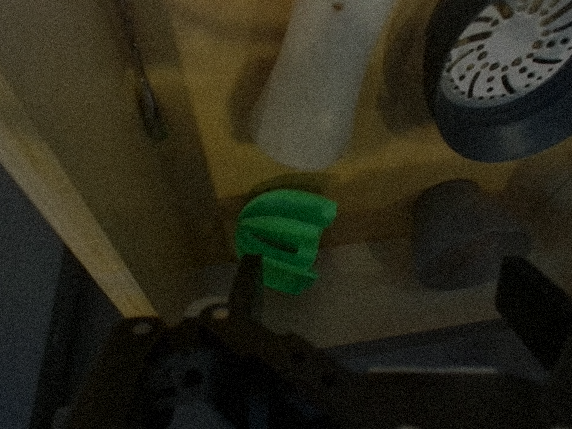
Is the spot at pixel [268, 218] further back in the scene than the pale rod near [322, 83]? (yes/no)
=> yes
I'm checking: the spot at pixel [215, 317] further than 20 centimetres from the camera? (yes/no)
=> no
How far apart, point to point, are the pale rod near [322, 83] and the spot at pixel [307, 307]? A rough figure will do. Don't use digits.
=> eighteen centimetres
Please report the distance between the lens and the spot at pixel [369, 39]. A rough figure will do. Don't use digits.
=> fifteen centimetres
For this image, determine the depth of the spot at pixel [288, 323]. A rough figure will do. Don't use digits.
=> twenty-nine centimetres
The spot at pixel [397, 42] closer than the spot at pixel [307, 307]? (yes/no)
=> yes
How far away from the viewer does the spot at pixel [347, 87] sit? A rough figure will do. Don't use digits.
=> sixteen centimetres
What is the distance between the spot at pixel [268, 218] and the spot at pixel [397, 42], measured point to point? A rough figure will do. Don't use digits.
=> ten centimetres
